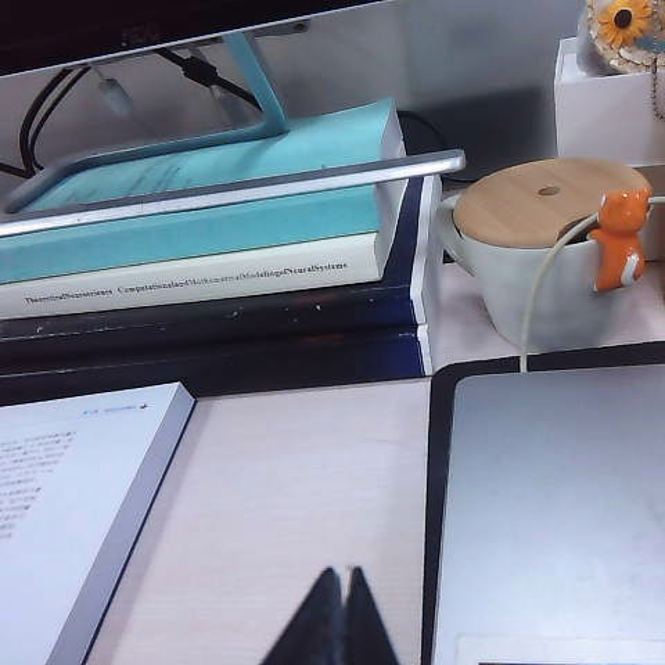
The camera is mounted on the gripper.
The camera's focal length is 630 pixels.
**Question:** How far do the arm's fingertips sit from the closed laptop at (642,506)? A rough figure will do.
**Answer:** Roughly 0.16m.

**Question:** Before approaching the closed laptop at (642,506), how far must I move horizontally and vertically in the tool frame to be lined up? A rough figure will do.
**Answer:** Right 0.09m, down 0.09m.

